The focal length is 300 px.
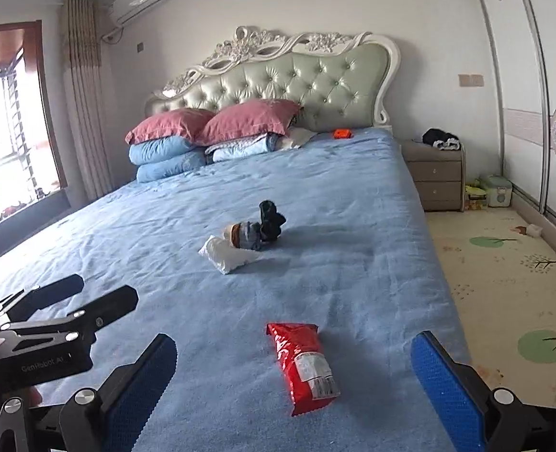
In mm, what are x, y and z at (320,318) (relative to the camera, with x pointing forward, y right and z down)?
(284, 42, 93)

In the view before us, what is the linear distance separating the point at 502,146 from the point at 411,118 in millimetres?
737

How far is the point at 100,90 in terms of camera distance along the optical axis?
2.155 meters

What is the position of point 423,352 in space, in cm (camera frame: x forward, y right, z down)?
(9.7, 5.6, 4.8)

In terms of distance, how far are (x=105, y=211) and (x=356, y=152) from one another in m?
1.228

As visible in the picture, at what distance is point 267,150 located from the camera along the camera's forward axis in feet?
5.404

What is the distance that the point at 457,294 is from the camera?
956 millimetres

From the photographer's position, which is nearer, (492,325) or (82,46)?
(492,325)

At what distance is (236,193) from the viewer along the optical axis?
0.857m

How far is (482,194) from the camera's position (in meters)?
1.613

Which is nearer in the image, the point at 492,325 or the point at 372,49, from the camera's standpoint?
the point at 492,325

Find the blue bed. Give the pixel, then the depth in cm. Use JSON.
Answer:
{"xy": [341, 237], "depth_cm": 45.4}

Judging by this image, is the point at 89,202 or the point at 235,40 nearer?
the point at 235,40

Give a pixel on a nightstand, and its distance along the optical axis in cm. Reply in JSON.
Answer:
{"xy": [434, 175], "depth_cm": 159.5}

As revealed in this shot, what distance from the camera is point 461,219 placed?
4.973ft

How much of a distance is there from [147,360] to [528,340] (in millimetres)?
1063

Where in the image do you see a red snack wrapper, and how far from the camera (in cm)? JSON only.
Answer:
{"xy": [303, 366], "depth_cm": 19.5}

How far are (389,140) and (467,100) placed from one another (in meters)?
0.951

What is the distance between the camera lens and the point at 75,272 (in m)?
0.567

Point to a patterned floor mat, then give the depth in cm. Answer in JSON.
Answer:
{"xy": [532, 314], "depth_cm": 72.3}

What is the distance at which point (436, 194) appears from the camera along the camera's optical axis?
64.34 inches
